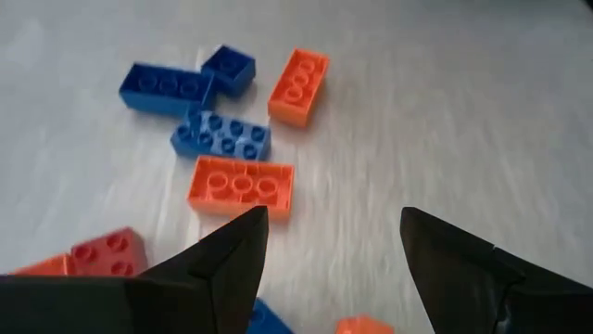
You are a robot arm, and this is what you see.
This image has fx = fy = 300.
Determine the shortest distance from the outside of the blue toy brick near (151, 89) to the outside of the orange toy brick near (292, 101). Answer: ~0.042 metres.
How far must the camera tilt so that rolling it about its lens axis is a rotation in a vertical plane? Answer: ~60 deg.
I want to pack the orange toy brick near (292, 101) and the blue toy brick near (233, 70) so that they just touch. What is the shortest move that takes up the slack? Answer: ~0.024 metres.
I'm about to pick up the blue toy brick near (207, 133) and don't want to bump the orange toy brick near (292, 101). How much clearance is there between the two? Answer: ~0.019 metres.
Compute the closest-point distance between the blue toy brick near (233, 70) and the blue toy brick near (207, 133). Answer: ~0.029 metres.
